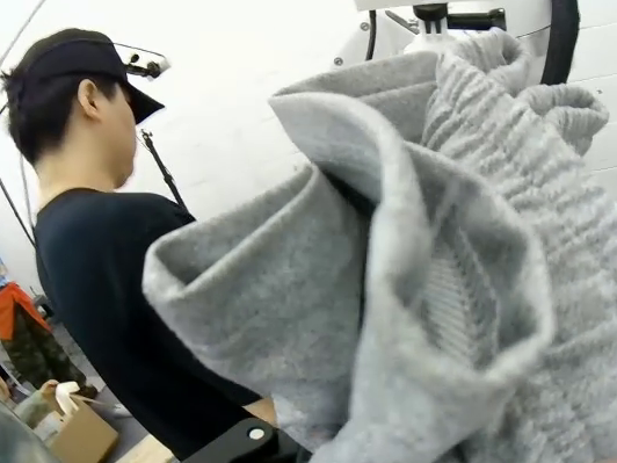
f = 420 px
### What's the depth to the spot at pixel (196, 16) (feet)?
5.5

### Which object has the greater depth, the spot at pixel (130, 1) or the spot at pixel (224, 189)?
spot at pixel (224, 189)

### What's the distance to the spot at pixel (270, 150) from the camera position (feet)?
6.4

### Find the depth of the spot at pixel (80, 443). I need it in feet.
6.2

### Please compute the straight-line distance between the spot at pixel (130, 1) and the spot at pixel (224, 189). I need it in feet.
3.6

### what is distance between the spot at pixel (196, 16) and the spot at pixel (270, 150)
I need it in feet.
2.4

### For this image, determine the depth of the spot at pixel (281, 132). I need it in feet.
6.1

